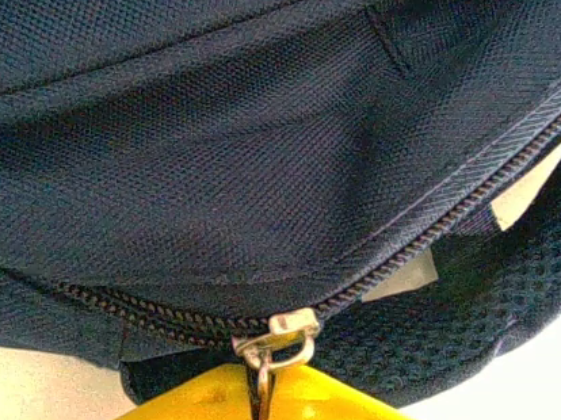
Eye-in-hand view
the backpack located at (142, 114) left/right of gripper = Left.
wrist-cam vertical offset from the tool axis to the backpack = Up: 4.6 centimetres.
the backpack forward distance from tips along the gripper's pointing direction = 1.4 centimetres.
